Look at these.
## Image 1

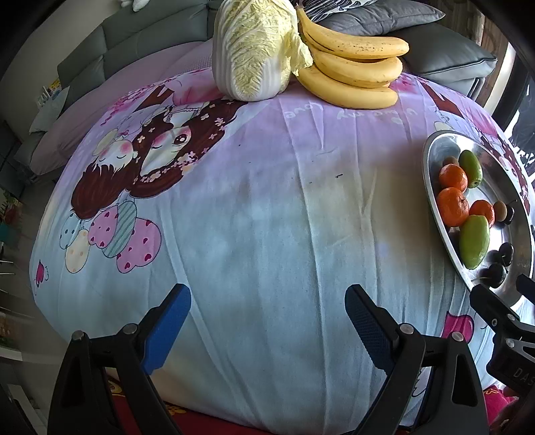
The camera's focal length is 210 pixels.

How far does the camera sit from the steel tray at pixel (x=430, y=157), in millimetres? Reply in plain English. Looks like 159 mm.
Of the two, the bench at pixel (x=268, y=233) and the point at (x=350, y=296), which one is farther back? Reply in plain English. It's the bench at pixel (x=268, y=233).
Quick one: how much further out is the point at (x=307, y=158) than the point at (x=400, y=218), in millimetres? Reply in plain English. Roughly 38 mm.
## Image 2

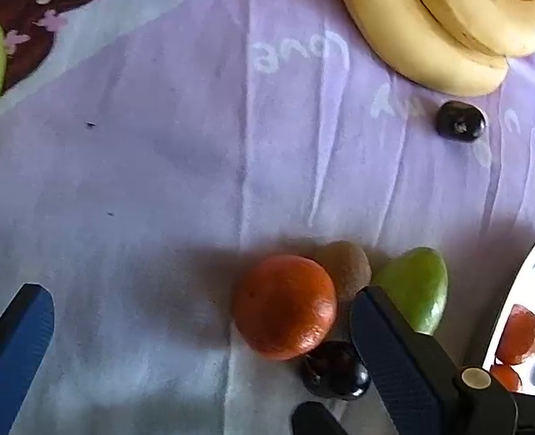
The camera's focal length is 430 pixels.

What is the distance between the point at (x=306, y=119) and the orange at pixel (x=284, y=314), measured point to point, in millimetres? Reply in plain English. They're about 82 mm apart.
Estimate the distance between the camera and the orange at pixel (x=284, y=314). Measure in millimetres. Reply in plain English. I'd estimate 137 mm.
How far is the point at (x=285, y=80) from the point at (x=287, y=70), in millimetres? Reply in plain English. Roughly 5 mm in a straight line.
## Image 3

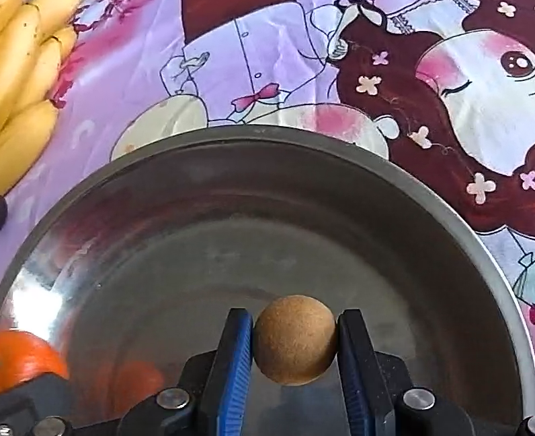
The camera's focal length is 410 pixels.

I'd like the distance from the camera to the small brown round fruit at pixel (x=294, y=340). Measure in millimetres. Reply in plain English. 107 mm or so.
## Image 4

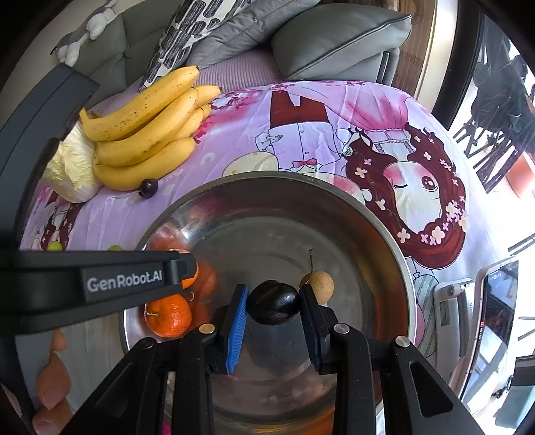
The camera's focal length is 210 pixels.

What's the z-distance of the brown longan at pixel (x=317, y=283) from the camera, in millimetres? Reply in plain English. Depth: 136 mm.
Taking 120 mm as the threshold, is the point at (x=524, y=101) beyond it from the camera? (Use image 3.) yes
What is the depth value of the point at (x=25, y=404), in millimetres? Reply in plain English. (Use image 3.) Approximately 108 mm.
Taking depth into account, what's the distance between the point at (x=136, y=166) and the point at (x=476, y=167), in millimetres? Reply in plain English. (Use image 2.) 189 mm or so.
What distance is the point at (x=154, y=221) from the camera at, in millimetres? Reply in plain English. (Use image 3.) 190 mm, roughly.
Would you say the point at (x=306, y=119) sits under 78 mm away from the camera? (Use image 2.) no
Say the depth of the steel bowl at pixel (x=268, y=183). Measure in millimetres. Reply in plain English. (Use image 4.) Around 167 mm.
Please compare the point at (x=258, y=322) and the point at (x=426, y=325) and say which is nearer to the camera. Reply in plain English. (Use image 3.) The point at (x=258, y=322) is closer.
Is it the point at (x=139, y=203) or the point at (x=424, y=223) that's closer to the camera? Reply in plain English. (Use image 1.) Closer: the point at (x=424, y=223)
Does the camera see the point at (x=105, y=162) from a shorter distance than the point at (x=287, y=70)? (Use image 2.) yes
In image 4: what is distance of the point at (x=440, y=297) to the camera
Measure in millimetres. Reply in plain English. It's roughly 131 mm from the lens.
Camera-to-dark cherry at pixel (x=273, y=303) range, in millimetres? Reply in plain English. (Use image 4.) Roughly 103 mm.
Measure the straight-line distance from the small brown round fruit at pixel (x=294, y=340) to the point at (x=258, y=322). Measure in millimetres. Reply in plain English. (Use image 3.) The distance is about 13 mm.
